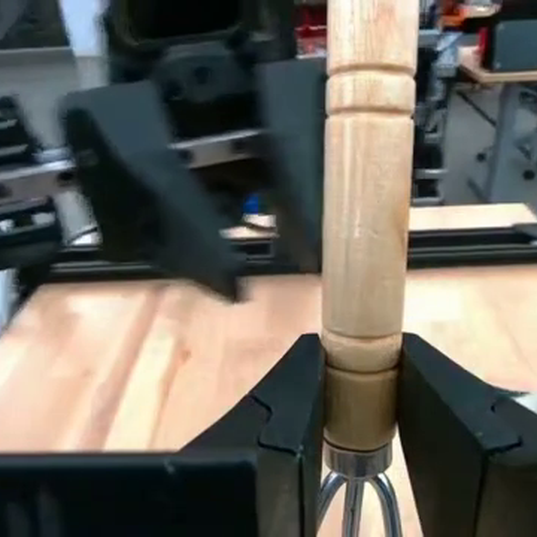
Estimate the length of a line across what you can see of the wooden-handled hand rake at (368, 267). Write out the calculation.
Actual size ≈ 1.7 cm
Endpoints: (322, 267), (406, 268)
Size in the image = √((406 − 322)² + (268 − 267)²) = 84 px
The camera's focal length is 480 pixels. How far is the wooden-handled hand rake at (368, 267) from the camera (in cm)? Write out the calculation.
Depth = focal length × actual size / size in the image = 480 × 1.7 / 84 = 9.7 cm
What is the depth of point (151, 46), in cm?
17.4
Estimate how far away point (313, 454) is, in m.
0.074
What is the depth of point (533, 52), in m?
1.975
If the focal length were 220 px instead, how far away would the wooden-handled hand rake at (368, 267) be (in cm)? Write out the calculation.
Depth = focal length × actual size / size in the image = 220 × 1.7 / 84 = 4.5 cm
